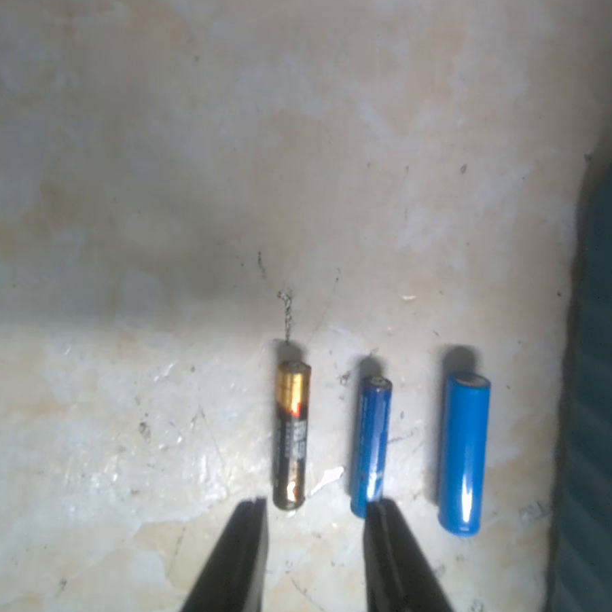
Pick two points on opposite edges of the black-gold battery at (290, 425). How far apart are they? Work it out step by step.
True span ≈ 4.4 cm
Endpoints: (288, 509), (293, 361)
Apparent span = √((293 − 288)² + (509 − 361)²) = 148 px
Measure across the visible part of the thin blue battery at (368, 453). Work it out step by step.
True span ≈ 4.4 cm
Endpoints: (363, 518), (376, 375)
Apparent span = √((376 − 363)² + (518 − 375)²) = 144 px
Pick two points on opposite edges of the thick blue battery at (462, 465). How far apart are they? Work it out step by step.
True span ≈ 5.0 cm
Endpoints: (458, 535), (468, 373)
Apparent span = √((468 − 458)² + (535 − 373)²) = 162 px
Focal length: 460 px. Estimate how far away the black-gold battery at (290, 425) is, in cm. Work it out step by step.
Distance = focal length × true span / apparent span = 460 × 4.4 / 148 = 13.7 cm
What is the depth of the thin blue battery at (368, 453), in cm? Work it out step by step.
Distance = focal length × true span / apparent span = 460 × 4.4 / 144 = 14.1 cm
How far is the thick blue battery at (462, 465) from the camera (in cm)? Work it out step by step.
Distance = focal length × true span / apparent span = 460 × 5.0 / 162 = 14.2 cm
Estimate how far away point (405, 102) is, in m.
0.141
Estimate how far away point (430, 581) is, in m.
0.072
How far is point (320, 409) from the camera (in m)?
0.150
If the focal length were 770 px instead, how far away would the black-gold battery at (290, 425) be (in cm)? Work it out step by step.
Distance = focal length × true span / apparent span = 770 × 4.4 / 148 = 22.9 cm
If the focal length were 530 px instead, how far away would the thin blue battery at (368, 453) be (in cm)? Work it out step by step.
Distance = focal length × true span / apparent span = 530 × 4.4 / 144 = 16.2 cm
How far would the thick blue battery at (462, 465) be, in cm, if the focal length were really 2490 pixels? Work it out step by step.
Distance = focal length × true span / apparent span = 2490 × 5.0 / 162 = 76.9 cm
